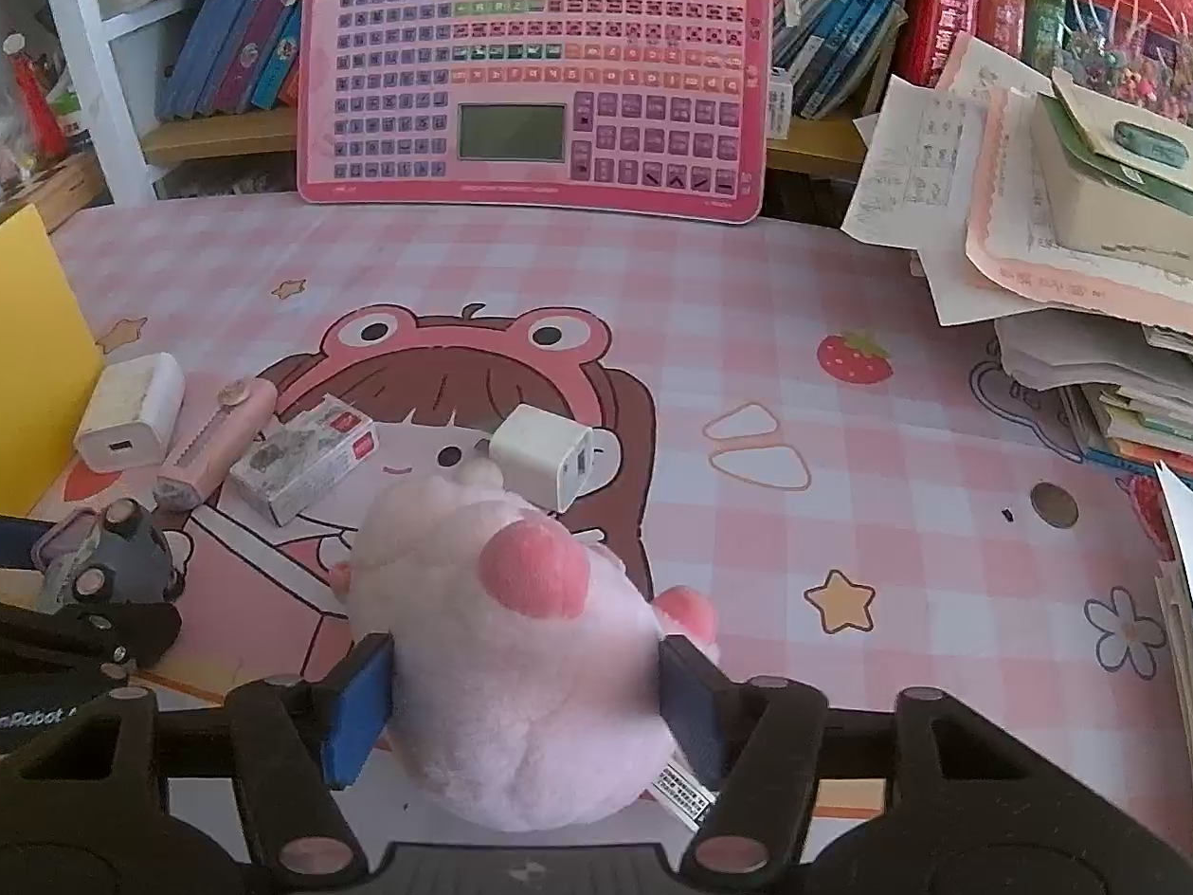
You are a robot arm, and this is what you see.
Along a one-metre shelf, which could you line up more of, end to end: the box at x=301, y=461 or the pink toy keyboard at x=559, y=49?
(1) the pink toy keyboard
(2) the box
(2) the box
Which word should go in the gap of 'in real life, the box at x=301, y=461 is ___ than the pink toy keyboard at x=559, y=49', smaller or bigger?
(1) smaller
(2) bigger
(1) smaller
